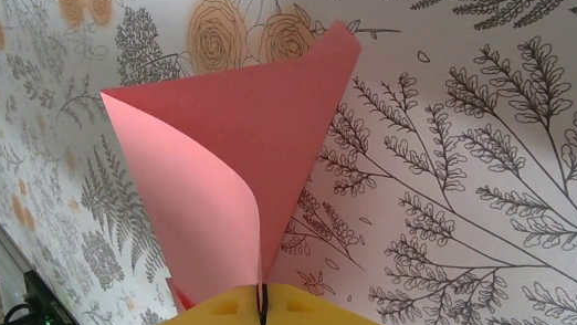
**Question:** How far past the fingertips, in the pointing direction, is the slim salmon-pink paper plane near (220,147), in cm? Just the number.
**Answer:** 2.8

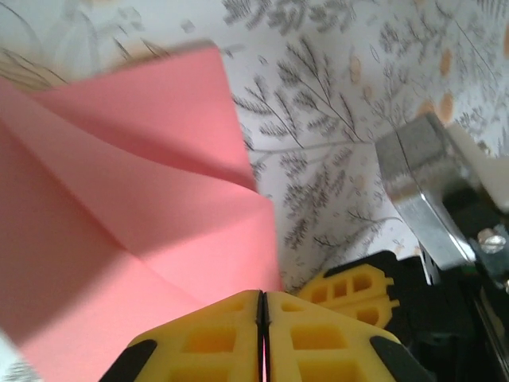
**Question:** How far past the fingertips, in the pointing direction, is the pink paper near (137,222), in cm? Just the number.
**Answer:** 2.3

